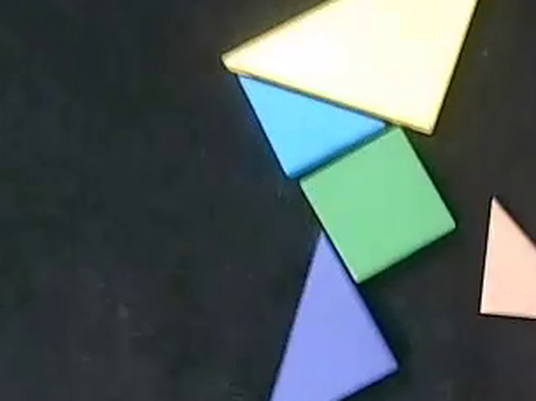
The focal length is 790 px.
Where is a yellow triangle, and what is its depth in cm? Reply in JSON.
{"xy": [377, 30], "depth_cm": 24.4}
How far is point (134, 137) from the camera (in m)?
0.259
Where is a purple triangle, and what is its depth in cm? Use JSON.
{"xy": [331, 344], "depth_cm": 24.3}
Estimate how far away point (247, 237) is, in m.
0.256
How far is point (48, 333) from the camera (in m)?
0.261
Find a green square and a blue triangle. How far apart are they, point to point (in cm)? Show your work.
Green square: pixel (377, 202), depth ≈ 24.3 cm
Blue triangle: pixel (302, 123), depth ≈ 24.6 cm
Offset across the image ≈ 3.4 cm
Depth offset = 24.6 - 24.3 = 0.3 cm
Distance = √(offset across the image² + depth offset²) = √(3.4² + 0.3²) = 3.4 cm
